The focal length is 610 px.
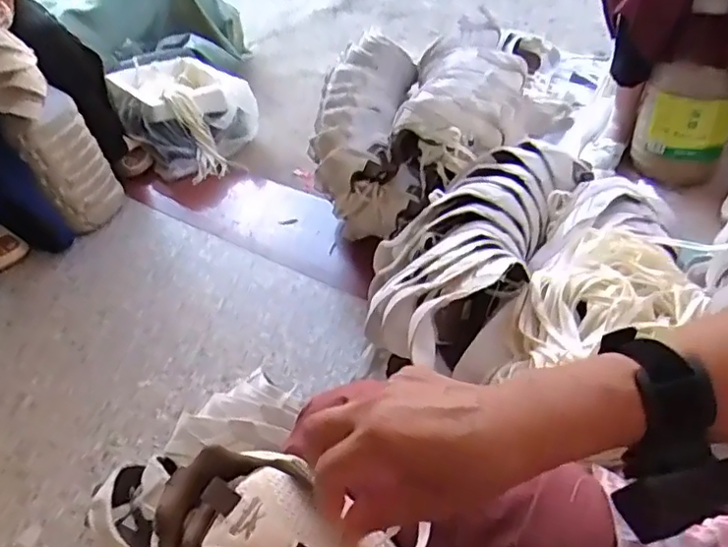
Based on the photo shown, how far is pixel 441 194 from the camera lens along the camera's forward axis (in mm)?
950

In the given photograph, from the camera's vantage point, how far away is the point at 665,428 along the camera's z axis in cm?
31.6

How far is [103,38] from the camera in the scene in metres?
1.92

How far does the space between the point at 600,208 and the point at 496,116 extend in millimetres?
269

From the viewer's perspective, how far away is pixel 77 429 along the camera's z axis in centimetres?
101.0

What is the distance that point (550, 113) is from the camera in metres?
1.70

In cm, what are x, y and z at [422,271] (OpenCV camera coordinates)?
(7.7, -0.3, 79.4)

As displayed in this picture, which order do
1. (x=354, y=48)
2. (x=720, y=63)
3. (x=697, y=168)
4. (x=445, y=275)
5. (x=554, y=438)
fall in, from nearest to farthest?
1. (x=554, y=438)
2. (x=445, y=275)
3. (x=354, y=48)
4. (x=720, y=63)
5. (x=697, y=168)

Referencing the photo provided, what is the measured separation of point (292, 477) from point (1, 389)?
98.7 cm

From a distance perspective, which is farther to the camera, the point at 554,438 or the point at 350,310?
the point at 350,310

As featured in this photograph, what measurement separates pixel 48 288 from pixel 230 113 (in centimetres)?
60.9

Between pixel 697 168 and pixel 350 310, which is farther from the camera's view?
pixel 697 168

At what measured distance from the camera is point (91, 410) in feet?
3.38

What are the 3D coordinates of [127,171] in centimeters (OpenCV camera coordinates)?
(-61.9, -26.6, 158.3)

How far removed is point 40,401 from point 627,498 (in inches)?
41.27

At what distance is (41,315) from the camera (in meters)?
1.30

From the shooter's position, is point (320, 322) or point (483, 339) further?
point (320, 322)

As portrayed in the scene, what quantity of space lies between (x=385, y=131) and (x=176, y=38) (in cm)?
110.6

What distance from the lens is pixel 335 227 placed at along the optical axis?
50.53 inches

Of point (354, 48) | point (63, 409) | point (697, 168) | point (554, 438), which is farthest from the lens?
point (697, 168)

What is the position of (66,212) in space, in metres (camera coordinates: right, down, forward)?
(-0.682, -0.139, 1.387)

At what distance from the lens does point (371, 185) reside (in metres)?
1.10

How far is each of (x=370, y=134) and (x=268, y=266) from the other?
36.4 cm
